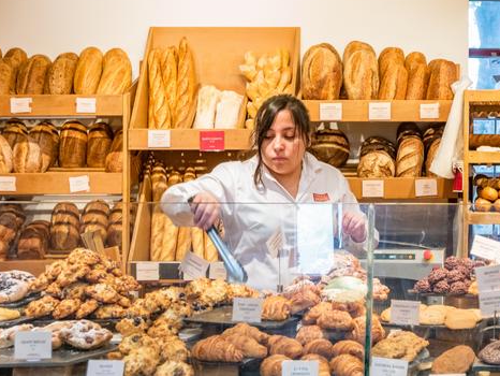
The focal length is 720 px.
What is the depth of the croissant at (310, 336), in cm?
186.9
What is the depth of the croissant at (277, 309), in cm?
195.6
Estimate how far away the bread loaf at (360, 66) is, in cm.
365.8
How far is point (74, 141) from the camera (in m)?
3.729
